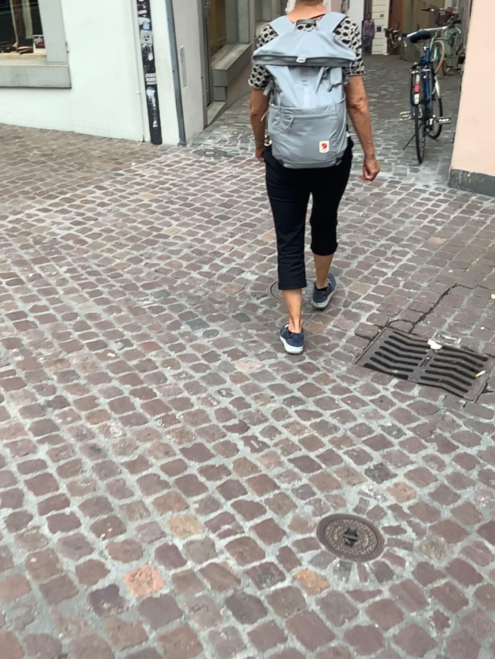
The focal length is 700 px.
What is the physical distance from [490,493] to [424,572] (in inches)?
18.5

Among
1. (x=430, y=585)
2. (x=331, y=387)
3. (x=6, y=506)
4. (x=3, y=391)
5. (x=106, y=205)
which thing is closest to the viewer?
(x=430, y=585)

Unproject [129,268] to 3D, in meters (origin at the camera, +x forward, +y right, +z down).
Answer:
(3.78, -0.63, -0.33)

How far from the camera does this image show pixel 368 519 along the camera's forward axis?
2.20 metres

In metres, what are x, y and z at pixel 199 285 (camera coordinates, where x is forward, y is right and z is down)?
(3.65, -0.25, -0.23)

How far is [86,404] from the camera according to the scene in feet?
8.63

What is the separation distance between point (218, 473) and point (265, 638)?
26.2 inches

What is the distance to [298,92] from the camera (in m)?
2.57

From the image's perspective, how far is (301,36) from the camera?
8.58ft

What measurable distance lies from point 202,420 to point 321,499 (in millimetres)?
566

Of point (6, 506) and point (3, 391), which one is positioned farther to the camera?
point (3, 391)

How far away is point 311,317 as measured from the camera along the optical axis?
3.40 meters

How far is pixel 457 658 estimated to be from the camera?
176 centimetres

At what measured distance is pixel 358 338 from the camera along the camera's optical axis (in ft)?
10.6

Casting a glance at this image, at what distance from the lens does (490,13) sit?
437cm

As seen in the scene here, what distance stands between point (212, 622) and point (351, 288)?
2208 mm

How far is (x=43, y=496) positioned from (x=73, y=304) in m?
1.39

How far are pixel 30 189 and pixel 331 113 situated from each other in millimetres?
2834

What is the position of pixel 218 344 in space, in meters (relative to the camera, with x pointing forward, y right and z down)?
(3.11, -0.13, 0.07)

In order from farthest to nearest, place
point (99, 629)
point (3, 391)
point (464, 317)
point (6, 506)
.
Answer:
1. point (464, 317)
2. point (3, 391)
3. point (6, 506)
4. point (99, 629)

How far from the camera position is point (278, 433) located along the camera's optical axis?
8.40 ft

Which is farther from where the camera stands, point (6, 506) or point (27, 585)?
point (6, 506)

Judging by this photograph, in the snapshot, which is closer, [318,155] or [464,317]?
[318,155]
